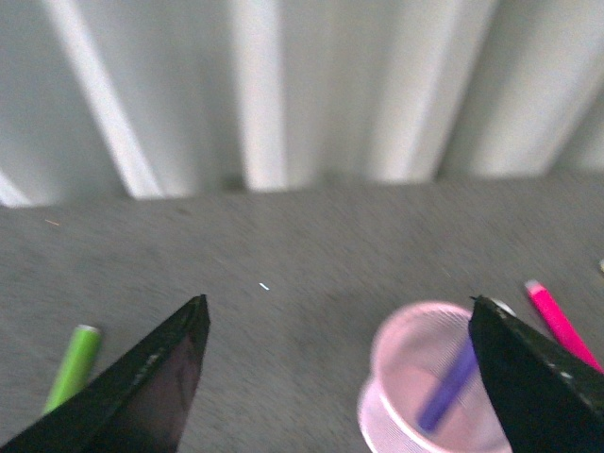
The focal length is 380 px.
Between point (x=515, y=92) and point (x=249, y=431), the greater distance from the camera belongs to point (x=515, y=92).
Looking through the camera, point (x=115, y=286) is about 402 mm away.
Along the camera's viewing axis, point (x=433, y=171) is 478 mm out.
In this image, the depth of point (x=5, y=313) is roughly 375 mm.
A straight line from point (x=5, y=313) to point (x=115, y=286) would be 105 mm long.
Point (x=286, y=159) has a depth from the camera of 452 mm.
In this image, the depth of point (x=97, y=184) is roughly 471 mm.
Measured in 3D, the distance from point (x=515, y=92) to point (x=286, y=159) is 267 mm.
